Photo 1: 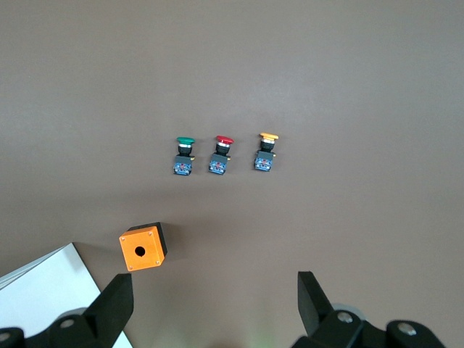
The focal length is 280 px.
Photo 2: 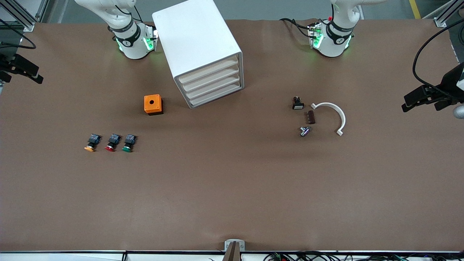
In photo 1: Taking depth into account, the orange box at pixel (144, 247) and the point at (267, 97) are 40.6 centimetres apart.
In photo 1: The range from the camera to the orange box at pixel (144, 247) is 57.6 centimetres.
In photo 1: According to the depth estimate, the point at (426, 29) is 57.4 centimetres from the camera.
